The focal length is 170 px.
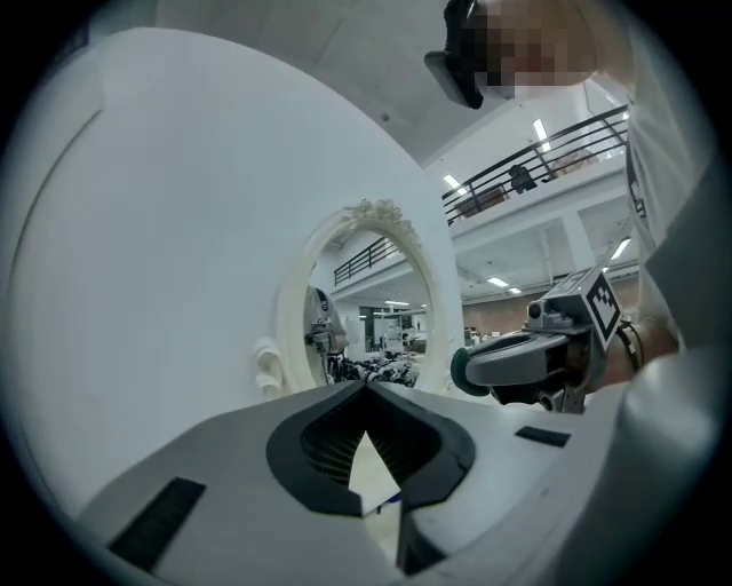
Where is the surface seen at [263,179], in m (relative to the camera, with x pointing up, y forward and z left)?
(0.288, 0.351, 0.259)

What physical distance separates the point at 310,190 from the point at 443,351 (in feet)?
2.16

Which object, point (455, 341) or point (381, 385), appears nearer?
point (381, 385)

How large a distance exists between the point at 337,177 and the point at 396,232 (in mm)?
252

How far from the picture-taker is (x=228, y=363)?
0.887ft

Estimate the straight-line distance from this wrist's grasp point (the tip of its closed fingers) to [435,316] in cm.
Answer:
54.8

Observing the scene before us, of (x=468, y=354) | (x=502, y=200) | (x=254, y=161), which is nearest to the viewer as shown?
(x=468, y=354)

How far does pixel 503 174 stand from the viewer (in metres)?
2.19

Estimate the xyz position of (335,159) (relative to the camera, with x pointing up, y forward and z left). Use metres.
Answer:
(0.434, 0.475, 0.100)

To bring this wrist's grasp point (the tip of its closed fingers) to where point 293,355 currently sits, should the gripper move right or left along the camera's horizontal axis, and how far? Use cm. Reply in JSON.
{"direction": "left", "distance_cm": 14.7}

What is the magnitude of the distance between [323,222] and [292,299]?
0.644ft

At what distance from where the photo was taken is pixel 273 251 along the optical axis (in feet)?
1.13

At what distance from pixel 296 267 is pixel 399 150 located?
0.89 meters

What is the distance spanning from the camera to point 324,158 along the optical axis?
45.2 centimetres

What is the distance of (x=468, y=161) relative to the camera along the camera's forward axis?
3.29 meters

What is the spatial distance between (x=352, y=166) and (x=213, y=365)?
0.67 meters

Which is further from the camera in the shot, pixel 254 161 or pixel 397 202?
pixel 397 202

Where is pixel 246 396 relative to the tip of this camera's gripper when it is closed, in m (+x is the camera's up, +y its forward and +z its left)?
(-0.155, 0.166, 0.249)

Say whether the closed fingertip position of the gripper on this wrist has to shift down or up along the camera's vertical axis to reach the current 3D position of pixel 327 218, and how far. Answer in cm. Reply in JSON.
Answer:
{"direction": "up", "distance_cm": 23.8}

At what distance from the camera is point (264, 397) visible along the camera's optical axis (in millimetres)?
293

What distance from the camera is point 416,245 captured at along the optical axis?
57.3cm

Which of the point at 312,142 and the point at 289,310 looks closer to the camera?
the point at 289,310

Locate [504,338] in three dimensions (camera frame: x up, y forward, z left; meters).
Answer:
(-0.053, 0.169, -0.163)

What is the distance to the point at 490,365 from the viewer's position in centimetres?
12.2

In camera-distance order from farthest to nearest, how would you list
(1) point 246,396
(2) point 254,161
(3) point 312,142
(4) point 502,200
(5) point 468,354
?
(4) point 502,200 → (3) point 312,142 → (2) point 254,161 → (1) point 246,396 → (5) point 468,354

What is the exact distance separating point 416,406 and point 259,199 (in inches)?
18.67

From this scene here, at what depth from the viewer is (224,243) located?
0.29 metres
